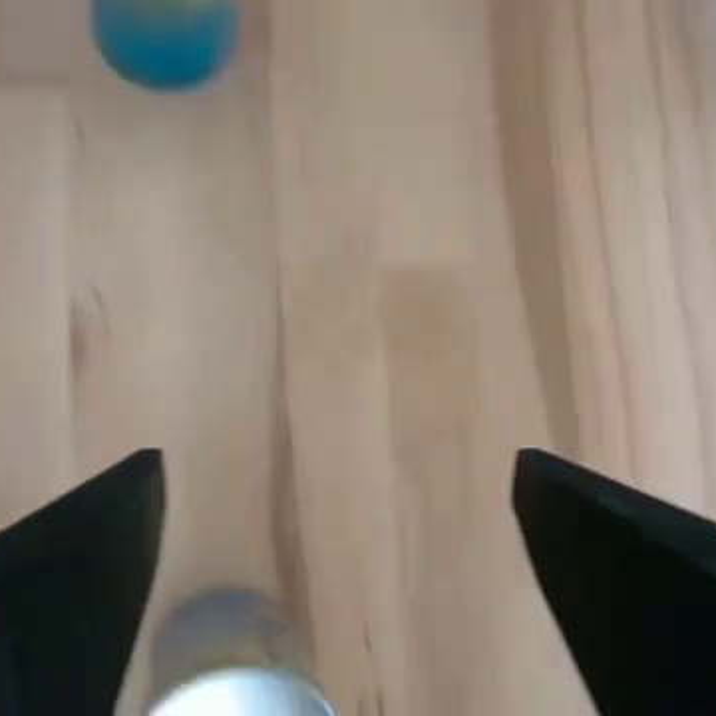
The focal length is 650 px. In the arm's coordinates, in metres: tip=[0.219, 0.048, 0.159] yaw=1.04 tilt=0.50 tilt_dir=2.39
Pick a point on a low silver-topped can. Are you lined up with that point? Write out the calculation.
Low silver-topped can: pixel (227, 653)
Spot straight below the gripper: (265, 458)
Gap right in the image ≈ -0.017 m
Gap up in the image ≈ -0.058 m
Image right, in the arm's axes = (cos(yaw), sin(yaw)) = (cos(1.04), sin(1.04)) = (0.506, 0.862)
Image up, in the arm's axes = (-sin(yaw), cos(yaw)) = (-0.862, 0.506)
Move = gap right · image right + gap up · image up = -0.017 · (0.506, 0.862) + (-0.058) · (-0.862, 0.506) = (0.041, -0.044) m
New position = tip + move = (0.219, 0.048) + (0.041, -0.044) = (0.260, 0.004) m
Distance to move = √(0.041² + (-0.044)²) = 0.060 m
Lined up (within 0.02 m)? 0.060 ≥ 0.02, so no
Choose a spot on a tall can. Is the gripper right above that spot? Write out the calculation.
Tall can: pixel (166, 38)
Spot straight below the gripper: (265, 458)
Gap right in the image ≈ -0.045 m
Gap up in the image ≈ 0.167 m
Image right, in the arm's axes = (cos(yaw), sin(yaw)) = (cos(1.04), sin(1.04)) = (0.506, 0.862)
Image up, in the arm's axes = (-sin(yaw), cos(yaw)) = (-0.862, 0.506)
Move = gap right · image right + gap up · image up = -0.045 · (0.506, 0.862) + 0.167 · (-0.862, 0.506) = (-0.167, 0.046) m
New position = tip + move = (0.219, 0.048) + (-0.167, 0.046) = (0.052, 0.094) m
Distance to move = √((-0.167)² + 0.046²) = 0.173 m
Lined up (within 0.02 m)? 0.173 ≥ 0.02, so no
